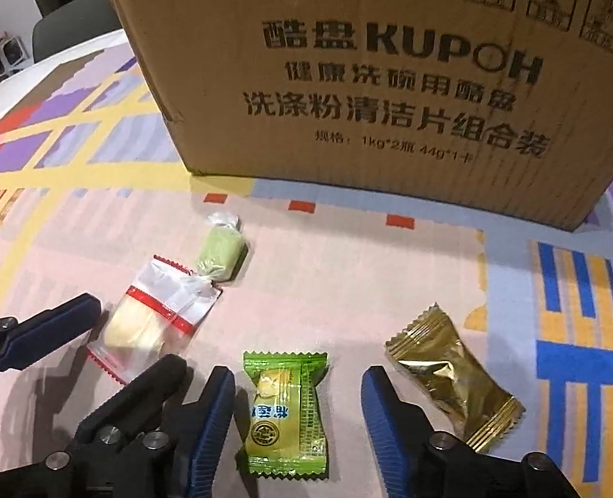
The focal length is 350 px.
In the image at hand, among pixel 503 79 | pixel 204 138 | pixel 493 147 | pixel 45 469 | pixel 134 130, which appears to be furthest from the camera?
pixel 134 130

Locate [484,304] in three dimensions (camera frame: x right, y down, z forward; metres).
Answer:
(0.079, 0.023, 0.137)

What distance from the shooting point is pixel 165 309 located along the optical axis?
0.461ft

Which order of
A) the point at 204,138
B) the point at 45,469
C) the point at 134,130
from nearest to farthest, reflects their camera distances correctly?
1. the point at 45,469
2. the point at 204,138
3. the point at 134,130

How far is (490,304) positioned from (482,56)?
0.335 feet

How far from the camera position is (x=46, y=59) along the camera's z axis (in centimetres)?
59.2

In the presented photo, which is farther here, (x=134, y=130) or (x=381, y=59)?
(x=134, y=130)

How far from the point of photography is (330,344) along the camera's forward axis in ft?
0.439

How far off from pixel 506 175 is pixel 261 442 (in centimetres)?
15.2

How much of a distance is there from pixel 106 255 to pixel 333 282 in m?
0.127

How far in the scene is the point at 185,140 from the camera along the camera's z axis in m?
0.173

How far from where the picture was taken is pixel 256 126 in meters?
0.156

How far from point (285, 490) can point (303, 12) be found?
17.0cm

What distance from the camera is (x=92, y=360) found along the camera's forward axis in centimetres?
13.6

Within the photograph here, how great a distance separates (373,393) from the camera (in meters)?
0.098

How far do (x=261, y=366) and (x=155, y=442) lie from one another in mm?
55

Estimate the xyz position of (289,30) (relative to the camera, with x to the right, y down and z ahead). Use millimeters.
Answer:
(-6, -81, 109)

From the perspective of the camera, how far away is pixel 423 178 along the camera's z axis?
0.522 ft

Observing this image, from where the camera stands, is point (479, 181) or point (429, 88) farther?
point (479, 181)

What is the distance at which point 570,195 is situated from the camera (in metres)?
0.133

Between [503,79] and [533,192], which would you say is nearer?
[503,79]

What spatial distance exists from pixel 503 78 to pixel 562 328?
111 millimetres

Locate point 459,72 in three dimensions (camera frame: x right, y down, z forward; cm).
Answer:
(5.5, -6.5, 10.6)
